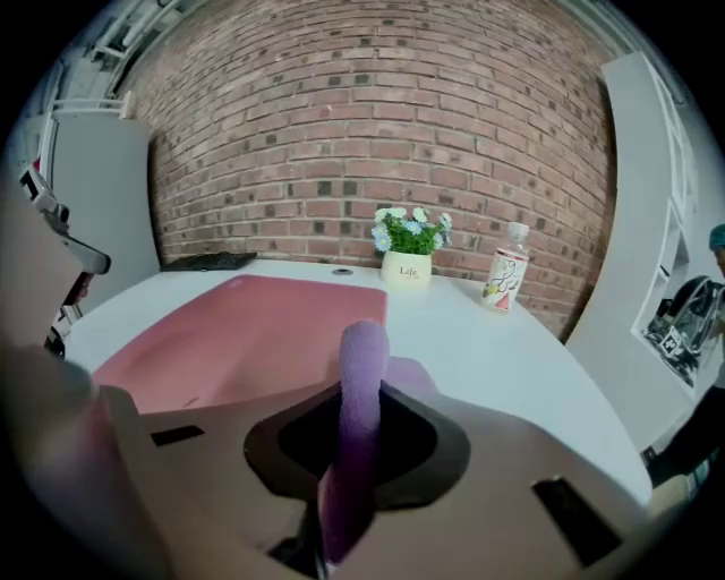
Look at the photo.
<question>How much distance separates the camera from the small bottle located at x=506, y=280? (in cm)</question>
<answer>About 27.2 cm.</answer>
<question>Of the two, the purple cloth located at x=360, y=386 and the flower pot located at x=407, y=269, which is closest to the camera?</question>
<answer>The purple cloth.</answer>
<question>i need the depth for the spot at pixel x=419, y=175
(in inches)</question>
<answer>About 16.1 in.</answer>
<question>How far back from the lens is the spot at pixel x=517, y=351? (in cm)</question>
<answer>About 20.1 cm.</answer>
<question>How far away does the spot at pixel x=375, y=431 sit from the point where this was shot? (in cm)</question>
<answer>About 8.0 cm.</answer>
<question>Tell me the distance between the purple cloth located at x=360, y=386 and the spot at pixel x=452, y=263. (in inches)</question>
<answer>About 20.9 in.</answer>
